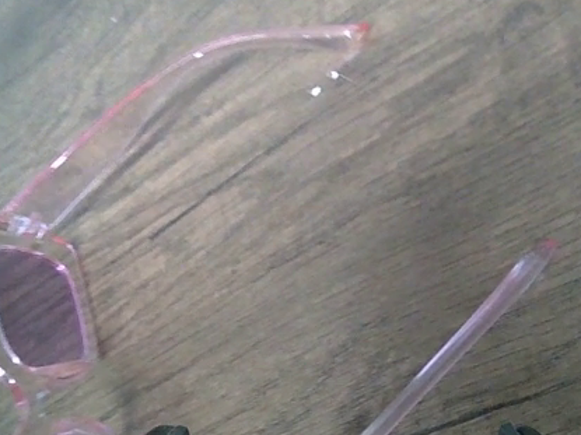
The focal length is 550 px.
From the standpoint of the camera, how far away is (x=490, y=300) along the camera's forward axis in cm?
13.5

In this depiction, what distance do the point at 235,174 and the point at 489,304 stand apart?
0.100 m

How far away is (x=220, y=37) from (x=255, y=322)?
4.57 inches

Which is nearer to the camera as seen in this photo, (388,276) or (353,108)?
(388,276)

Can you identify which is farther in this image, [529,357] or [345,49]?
[345,49]

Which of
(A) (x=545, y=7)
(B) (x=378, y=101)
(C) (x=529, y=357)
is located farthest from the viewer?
(B) (x=378, y=101)

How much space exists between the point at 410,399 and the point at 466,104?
3.31 inches

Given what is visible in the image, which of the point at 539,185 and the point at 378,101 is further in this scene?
the point at 378,101

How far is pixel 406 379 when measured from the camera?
14.1 centimetres

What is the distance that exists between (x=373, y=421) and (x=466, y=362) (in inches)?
1.20

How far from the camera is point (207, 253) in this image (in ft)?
0.633

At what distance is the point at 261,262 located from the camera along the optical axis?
0.589ft

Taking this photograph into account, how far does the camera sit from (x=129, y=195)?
0.225 m

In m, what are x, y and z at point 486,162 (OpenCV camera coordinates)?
(0.054, -0.015, 0.147)

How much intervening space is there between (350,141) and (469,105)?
3.8 centimetres

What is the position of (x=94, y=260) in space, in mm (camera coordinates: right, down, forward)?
(-79, 18, 226)

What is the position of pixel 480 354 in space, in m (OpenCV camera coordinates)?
(0.048, 0.035, 0.133)

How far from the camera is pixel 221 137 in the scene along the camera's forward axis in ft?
0.675

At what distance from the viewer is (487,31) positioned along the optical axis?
6.26 inches

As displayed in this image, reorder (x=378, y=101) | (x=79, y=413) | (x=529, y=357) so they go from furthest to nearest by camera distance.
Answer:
(x=79, y=413)
(x=378, y=101)
(x=529, y=357)

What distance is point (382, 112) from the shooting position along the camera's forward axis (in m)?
0.171

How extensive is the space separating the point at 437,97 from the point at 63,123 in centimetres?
18.1

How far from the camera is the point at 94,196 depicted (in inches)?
9.34
